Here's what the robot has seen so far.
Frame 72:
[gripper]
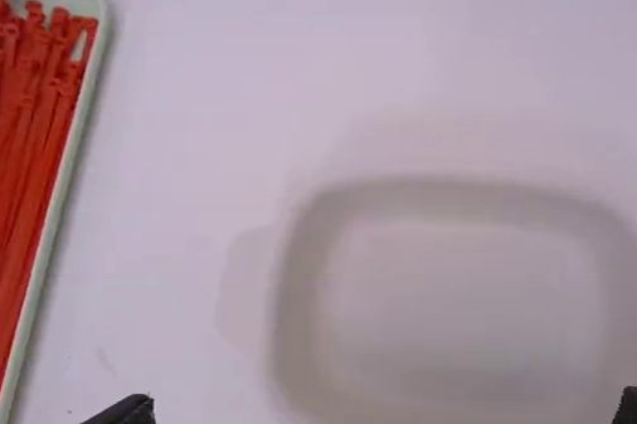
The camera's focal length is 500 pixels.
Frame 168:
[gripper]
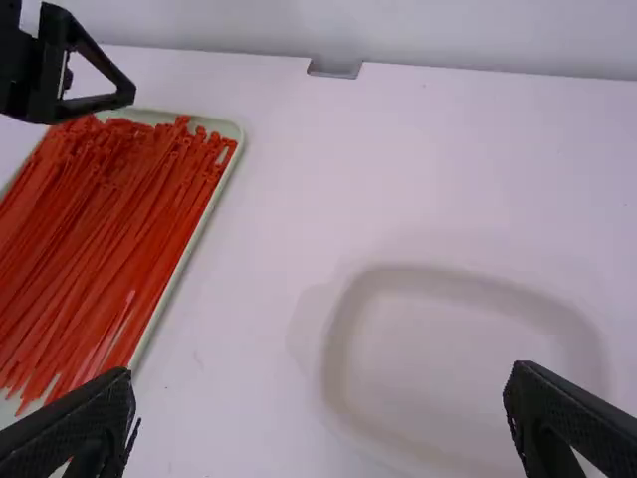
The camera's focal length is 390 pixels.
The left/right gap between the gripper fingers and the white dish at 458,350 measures 4.2 in right.
